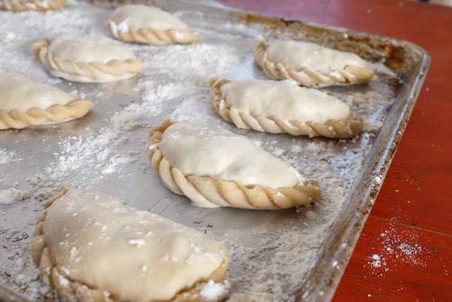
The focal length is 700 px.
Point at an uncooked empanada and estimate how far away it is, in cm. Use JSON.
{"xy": [223, 169], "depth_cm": 51.6}
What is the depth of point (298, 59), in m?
0.68
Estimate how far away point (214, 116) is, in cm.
62.7
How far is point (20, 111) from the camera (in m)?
0.59
